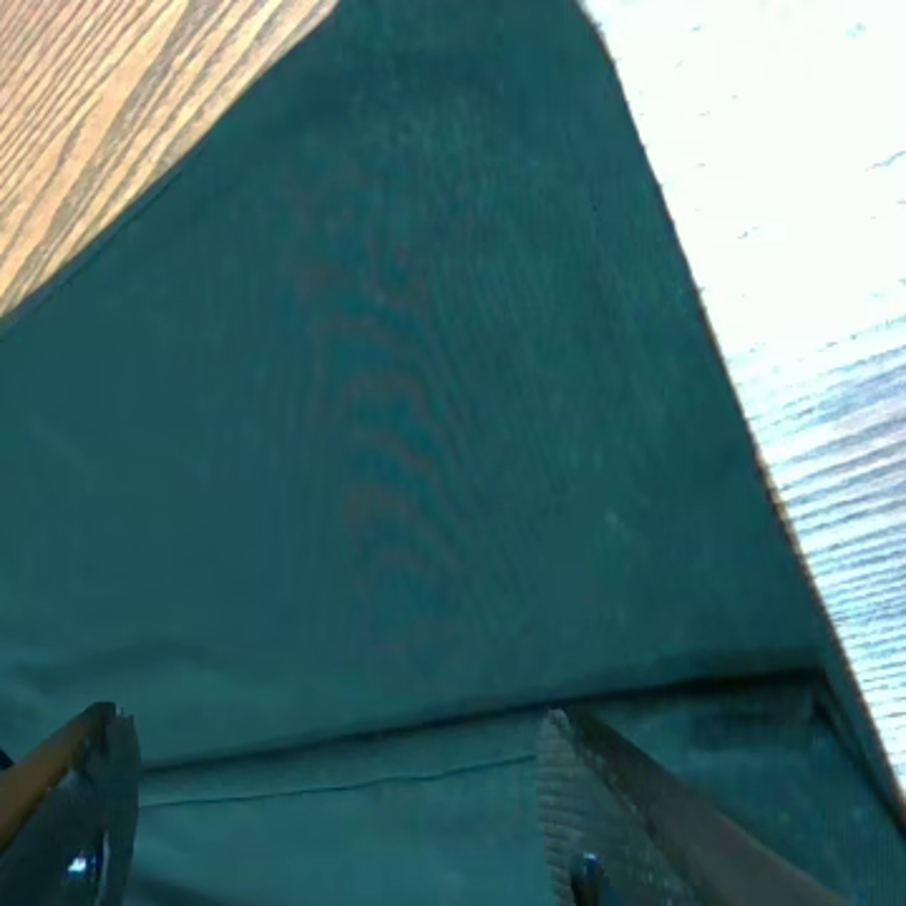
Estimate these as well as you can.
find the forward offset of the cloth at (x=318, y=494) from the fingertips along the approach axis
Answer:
7.0 inches from the fingertips.
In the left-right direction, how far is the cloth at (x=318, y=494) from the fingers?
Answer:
Roughly 0.3 inches left.
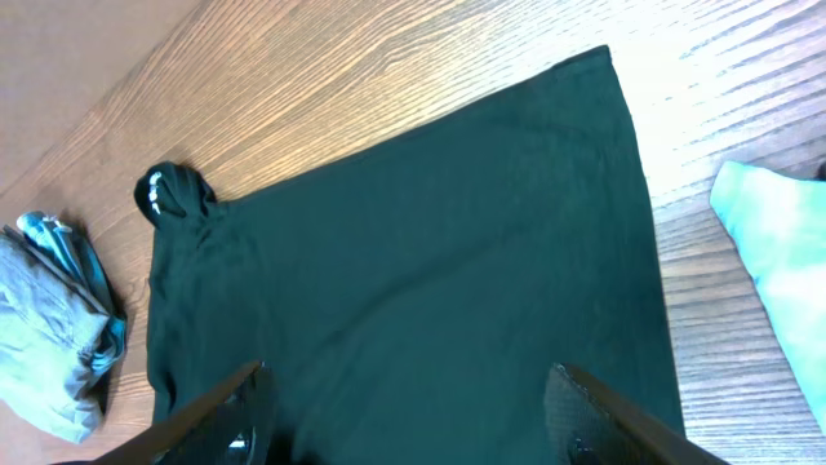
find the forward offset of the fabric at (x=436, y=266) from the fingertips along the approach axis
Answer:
8.9 inches from the fingertips.
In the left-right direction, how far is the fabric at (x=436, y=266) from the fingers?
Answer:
Roughly 0.8 inches right.
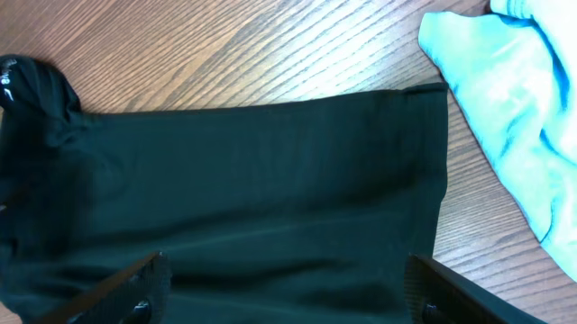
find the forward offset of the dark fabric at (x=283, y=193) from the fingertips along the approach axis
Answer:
7.8 inches from the fingertips.
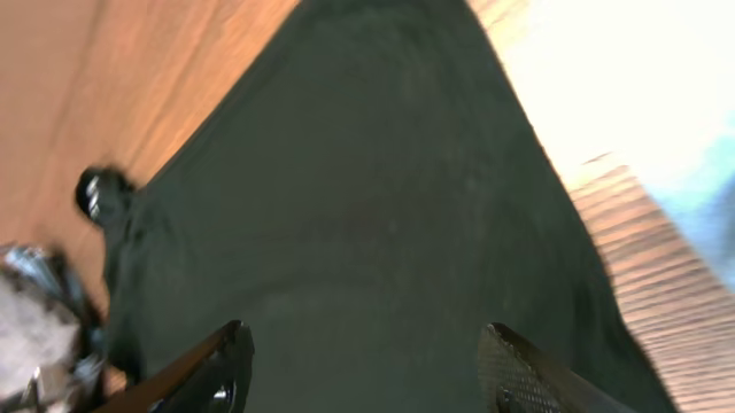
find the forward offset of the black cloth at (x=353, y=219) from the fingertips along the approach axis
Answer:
6.3 inches from the fingertips.
